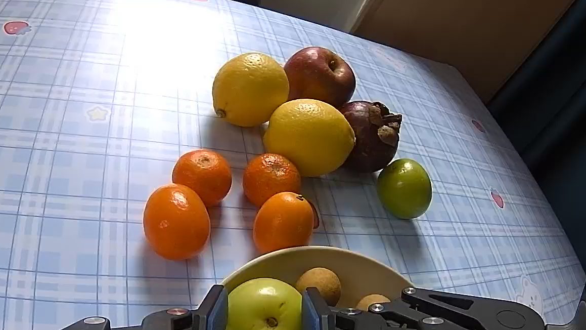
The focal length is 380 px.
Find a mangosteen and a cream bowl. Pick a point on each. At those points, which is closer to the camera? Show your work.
Mangosteen: pixel (373, 136), depth ≈ 28.3 cm
Cream bowl: pixel (353, 262), depth ≈ 22.9 cm
Compare the depths: 22.9 < 28.3
Answer: cream bowl
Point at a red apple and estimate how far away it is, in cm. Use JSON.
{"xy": [320, 75], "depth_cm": 29.7}
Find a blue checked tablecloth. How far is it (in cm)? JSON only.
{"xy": [19, 166], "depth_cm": 20.2}
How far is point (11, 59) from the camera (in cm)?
24.5
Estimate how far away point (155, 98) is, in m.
0.281
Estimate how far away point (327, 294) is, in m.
0.209
